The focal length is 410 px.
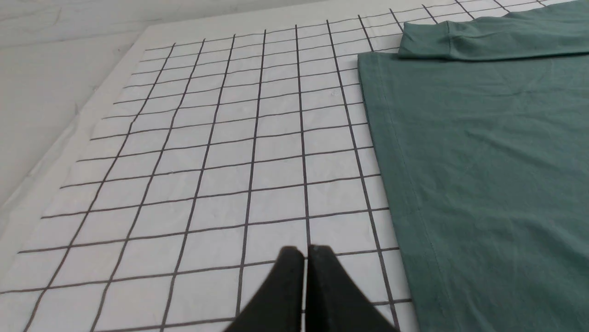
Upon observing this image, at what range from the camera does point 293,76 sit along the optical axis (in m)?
0.50

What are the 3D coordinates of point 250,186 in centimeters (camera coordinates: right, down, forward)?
(-3.9, 1.2, 35.2)

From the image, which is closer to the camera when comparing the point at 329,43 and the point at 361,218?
the point at 361,218

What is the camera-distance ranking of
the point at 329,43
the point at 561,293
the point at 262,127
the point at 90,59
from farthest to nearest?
the point at 90,59
the point at 329,43
the point at 262,127
the point at 561,293

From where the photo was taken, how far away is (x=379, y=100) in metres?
0.42

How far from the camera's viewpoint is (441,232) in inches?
11.11

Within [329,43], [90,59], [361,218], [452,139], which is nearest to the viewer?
[361,218]

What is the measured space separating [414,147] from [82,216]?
288mm

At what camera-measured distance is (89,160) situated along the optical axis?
420 mm

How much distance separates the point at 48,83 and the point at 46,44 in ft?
0.68

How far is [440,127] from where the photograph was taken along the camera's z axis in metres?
0.37

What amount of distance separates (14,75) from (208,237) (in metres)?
0.54

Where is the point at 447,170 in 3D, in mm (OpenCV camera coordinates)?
(119, -1, 328)

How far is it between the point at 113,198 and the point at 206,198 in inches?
3.42

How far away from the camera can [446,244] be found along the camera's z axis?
0.900 ft

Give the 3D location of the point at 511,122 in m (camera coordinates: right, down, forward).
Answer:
(0.186, -0.042, 0.363)

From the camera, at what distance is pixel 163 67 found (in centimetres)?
57.7

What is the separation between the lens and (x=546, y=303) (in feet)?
0.77

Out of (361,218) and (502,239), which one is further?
(361,218)

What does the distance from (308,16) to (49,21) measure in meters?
0.48

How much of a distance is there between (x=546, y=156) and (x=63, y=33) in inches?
31.48

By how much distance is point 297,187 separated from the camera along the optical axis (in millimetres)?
341
